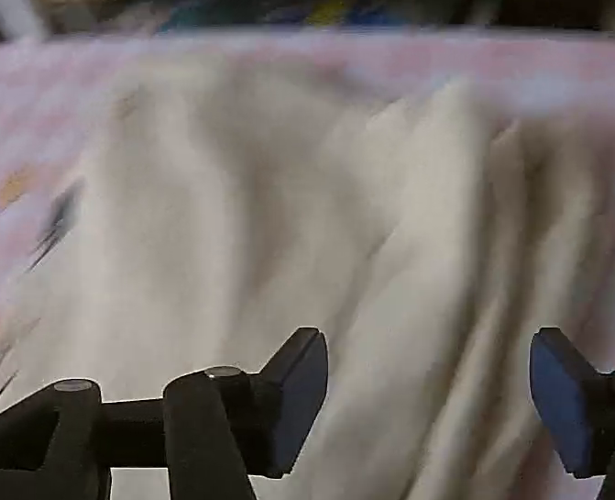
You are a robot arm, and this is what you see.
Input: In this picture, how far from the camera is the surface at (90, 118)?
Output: It's 445 mm away.
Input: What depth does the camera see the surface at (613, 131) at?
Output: Depth: 274 mm.
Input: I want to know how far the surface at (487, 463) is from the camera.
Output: Around 213 mm.
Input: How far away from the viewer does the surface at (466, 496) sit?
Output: It's 209 mm away.
